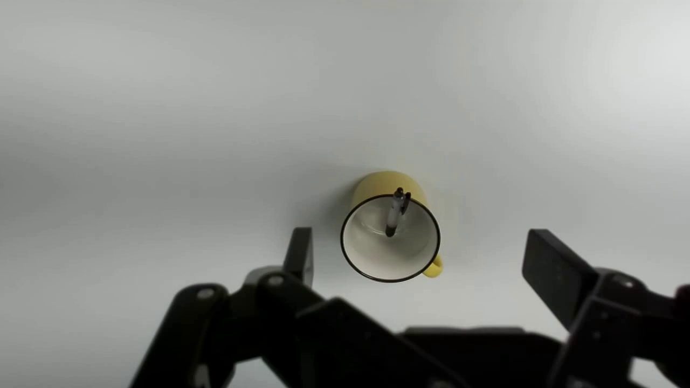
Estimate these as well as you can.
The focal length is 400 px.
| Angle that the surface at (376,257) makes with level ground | 85 degrees |
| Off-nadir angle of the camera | 24 degrees |
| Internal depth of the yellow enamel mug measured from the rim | 79 millimetres |
